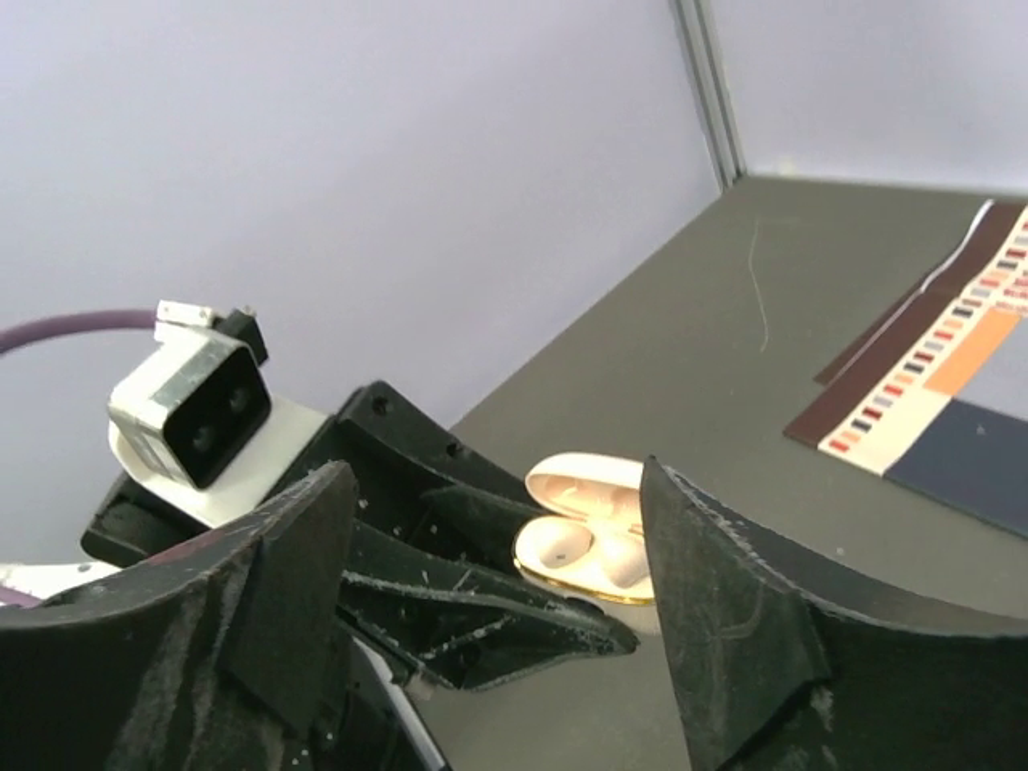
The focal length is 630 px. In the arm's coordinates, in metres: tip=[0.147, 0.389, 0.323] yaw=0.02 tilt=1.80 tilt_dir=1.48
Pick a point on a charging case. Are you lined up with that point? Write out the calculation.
Charging case: pixel (583, 553)
Where the gripper would land if lowered straight down: (595, 632)
Error right in the picture ≈ 0.003 m
Error up in the picture ≈ 0.016 m
Picture right, in the arm's axes = (cos(yaw), sin(yaw)) = (cos(0.02), sin(0.02)) = (1.000, 0.020)
Picture up, in the arm's axes = (-sin(yaw), cos(yaw)) = (-0.020, 1.000)
Move = error right × picture right + error up × picture up = 0.003 × (1.000, 0.020) + 0.016 × (-0.020, 1.000) = (0.003, 0.016) m
New position = tip + move = (0.147, 0.389) + (0.003, 0.016) = (0.150, 0.405) m
Distance to move = √(0.003² + 0.016²) = 0.016 m
Lined up (within 0.02 m)? 0.016 < 0.02, so yes
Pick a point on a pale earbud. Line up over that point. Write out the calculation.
Pale earbud: pixel (554, 538)
Where the gripper would land if lowered straight down: (595, 632)
Error right in the picture ≈ -0.005 m
Error up in the picture ≈ 0.023 m
Picture right, in the arm's axes = (cos(yaw), sin(yaw)) = (cos(0.02), sin(0.02)) = (1.000, 0.020)
Picture up, in the arm's axes = (-sin(yaw), cos(yaw)) = (-0.020, 1.000)
Move = error right × picture right + error up × picture up = -0.005 × (1.000, 0.020) + 0.023 × (-0.020, 1.000) = (-0.005, 0.023) m
New position = tip + move = (0.147, 0.389) + (-0.005, 0.023) = (0.142, 0.412) m
Distance to move = √((-0.005)² + 0.023²) = 0.024 m
Lined up before moving (within 0.02 m)? 0.024 ≥ 0.02, so no
